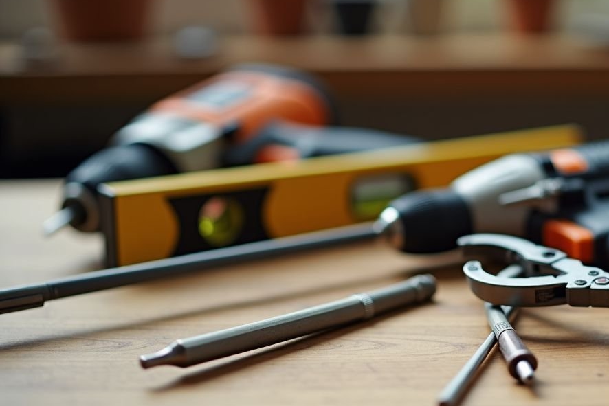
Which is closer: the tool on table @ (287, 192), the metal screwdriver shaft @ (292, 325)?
the metal screwdriver shaft

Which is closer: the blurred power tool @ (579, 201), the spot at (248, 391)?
the spot at (248, 391)

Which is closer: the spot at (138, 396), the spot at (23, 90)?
the spot at (138, 396)

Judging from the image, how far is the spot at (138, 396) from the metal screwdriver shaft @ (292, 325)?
roughly 0.079 m

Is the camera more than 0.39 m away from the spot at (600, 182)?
yes

